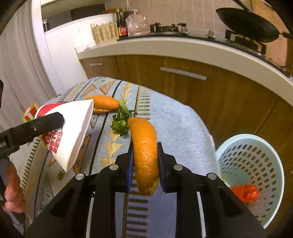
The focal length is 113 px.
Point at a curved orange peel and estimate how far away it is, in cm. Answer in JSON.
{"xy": [144, 161], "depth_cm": 8.9}
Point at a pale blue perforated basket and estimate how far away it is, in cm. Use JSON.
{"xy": [238, 136], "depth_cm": 20.3}
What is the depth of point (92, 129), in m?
0.200
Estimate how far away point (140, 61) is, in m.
0.360
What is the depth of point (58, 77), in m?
0.524
